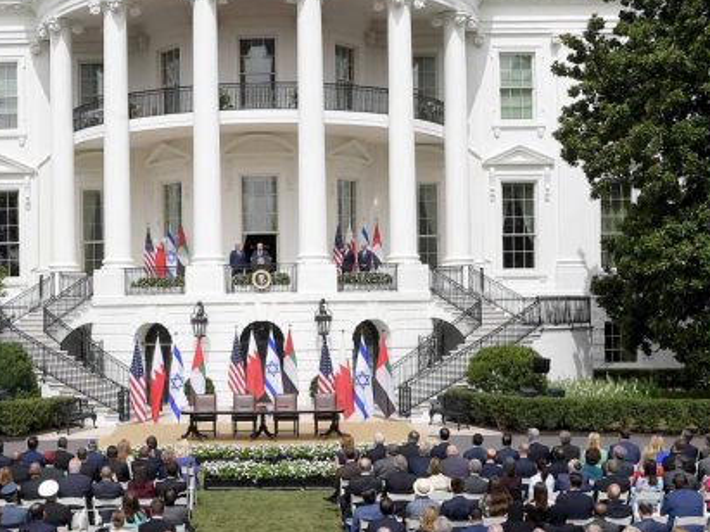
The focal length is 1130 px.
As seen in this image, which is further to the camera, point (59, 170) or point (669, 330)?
point (59, 170)

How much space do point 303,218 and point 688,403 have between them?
40.3 ft

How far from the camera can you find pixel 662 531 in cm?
1184

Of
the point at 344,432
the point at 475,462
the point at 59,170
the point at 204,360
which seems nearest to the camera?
the point at 475,462

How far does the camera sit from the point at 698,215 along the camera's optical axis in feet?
96.0

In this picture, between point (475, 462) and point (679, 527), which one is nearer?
point (679, 527)

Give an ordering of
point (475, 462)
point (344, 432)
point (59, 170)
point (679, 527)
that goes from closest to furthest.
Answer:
1. point (679, 527)
2. point (475, 462)
3. point (344, 432)
4. point (59, 170)

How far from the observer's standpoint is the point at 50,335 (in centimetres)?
3351

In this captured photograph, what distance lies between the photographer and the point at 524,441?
25715 mm

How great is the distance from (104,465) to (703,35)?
19527 millimetres

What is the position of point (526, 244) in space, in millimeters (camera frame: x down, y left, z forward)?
(-753, -6086, 41449)

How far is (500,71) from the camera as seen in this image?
41.6 m

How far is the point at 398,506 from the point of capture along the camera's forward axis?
1517 cm

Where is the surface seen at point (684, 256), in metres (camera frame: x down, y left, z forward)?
(-0.21, -8.06, 28.79)

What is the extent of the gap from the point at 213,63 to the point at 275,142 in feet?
14.2

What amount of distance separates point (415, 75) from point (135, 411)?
17.8 metres

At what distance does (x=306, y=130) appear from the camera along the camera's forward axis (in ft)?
112

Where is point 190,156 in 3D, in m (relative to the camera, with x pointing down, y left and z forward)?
(-3.67, 5.49, 37.54)

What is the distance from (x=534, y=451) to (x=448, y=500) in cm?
383

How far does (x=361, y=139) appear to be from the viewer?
38246 mm

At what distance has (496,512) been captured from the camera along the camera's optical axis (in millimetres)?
13266

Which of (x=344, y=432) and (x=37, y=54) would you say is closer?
(x=344, y=432)

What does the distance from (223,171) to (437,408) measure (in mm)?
11545
